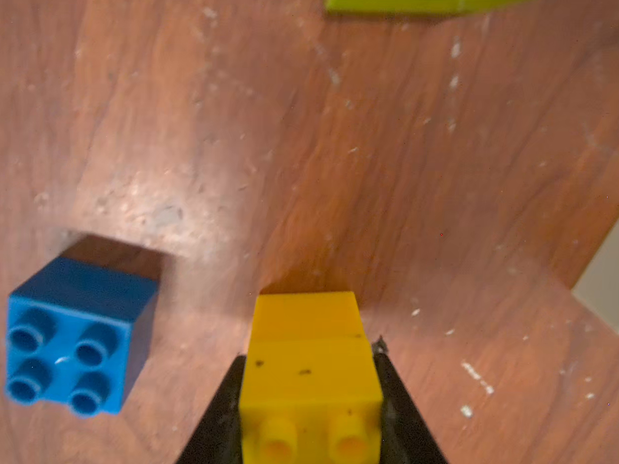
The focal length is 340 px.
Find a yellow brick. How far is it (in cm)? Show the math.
Location: (309, 403)
Edges: (241, 391), (380, 391)
Size in pixels = 380 − 241 = 139 px
Physical size ≈ 3.1 cm
Distance = focal length × physical size ÷ size in pixels = 340 × 3.1 ÷ 139 = 7.6 cm
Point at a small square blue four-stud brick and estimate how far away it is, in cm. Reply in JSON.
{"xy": [80, 310], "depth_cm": 8.8}
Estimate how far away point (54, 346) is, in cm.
9.0
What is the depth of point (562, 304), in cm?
11.2
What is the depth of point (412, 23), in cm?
8.5
